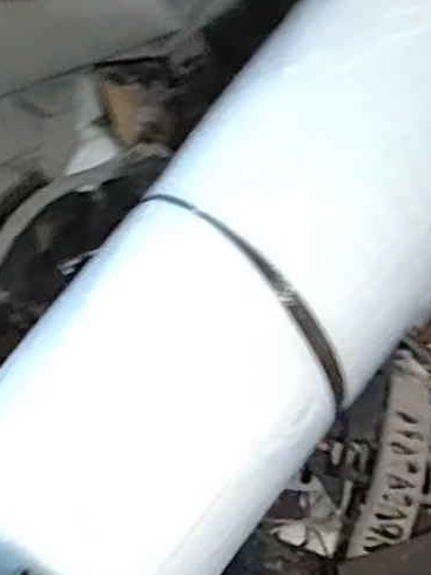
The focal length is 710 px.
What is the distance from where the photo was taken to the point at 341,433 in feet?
4.636

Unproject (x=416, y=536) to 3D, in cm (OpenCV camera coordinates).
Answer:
(38.6, 47.5, 131.2)

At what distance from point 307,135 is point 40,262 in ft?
2.445

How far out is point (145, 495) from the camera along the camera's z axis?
1.018m

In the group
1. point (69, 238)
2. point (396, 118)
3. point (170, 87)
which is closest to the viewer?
point (396, 118)

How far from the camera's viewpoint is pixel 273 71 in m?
1.277

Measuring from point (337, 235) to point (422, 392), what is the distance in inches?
16.25

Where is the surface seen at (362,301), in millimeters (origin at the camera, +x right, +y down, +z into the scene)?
(274, 29, 1345)

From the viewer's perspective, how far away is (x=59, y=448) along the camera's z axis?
3.257 feet

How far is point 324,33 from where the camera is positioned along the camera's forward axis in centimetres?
123.0

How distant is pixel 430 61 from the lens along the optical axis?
121.4 centimetres

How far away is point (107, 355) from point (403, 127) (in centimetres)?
61.3

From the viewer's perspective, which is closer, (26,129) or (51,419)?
(51,419)

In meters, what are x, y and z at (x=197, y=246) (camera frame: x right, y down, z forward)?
(-0.026, -0.057, 1.070)

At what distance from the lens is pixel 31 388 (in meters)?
1.004

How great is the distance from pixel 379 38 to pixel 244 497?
755 mm

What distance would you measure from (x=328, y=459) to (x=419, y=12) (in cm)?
80.8

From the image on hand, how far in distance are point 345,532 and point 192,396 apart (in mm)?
519

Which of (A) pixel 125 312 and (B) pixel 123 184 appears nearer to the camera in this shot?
(A) pixel 125 312

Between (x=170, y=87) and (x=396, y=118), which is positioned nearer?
(x=396, y=118)

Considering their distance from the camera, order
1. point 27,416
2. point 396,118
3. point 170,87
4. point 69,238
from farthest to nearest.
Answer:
point 170,87
point 69,238
point 396,118
point 27,416

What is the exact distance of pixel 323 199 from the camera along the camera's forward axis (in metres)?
1.292

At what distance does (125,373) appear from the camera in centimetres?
103.3
